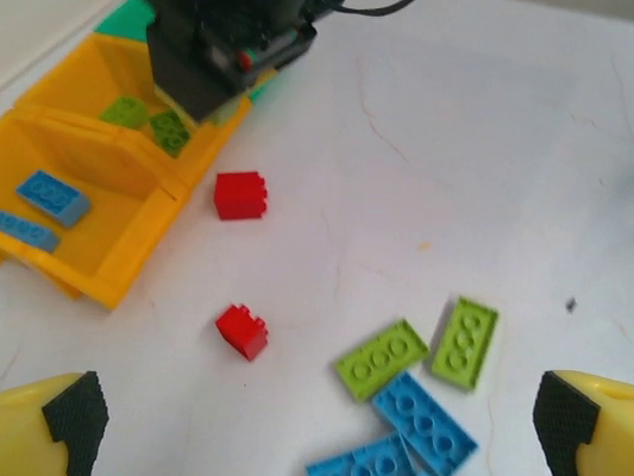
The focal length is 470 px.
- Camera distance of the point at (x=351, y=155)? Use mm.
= 461
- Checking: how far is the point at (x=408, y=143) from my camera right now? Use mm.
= 466
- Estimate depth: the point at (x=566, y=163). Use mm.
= 440
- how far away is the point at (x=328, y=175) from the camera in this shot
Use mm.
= 449
